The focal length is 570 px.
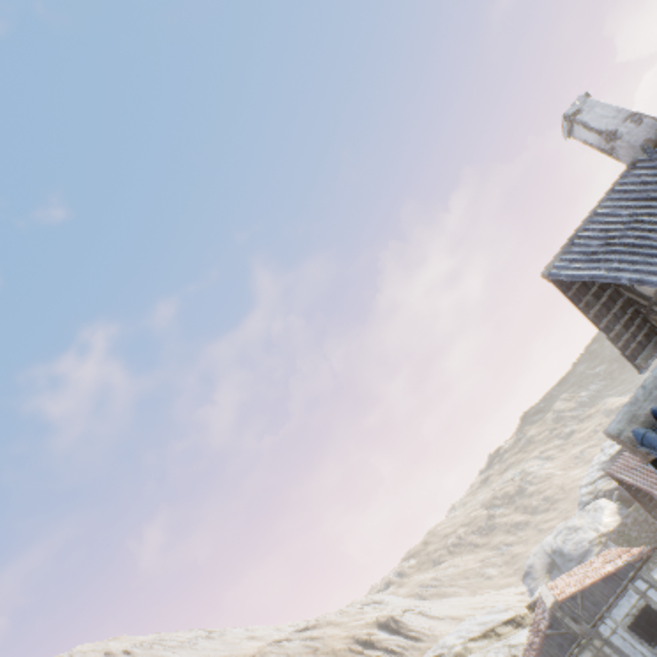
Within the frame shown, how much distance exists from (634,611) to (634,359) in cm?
1149

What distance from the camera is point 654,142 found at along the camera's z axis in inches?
583

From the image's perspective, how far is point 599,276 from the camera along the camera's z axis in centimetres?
1329

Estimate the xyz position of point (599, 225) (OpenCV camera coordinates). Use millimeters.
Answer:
(6676, -2477, 14548)

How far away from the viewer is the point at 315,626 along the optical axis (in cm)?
7292

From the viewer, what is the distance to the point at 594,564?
91.2 feet

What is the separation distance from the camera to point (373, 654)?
5961 centimetres

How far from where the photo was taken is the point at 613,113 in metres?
16.0

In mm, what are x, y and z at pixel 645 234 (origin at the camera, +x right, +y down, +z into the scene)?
(7044, -2034, 13143)

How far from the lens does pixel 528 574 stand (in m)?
44.0

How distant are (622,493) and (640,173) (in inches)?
1395

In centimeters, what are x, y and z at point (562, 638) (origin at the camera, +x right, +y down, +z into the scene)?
(888, 1191, 2115)

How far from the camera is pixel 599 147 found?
16498 mm

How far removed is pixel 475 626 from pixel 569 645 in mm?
18803

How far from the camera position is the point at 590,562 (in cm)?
2993

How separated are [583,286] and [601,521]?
33.2 m
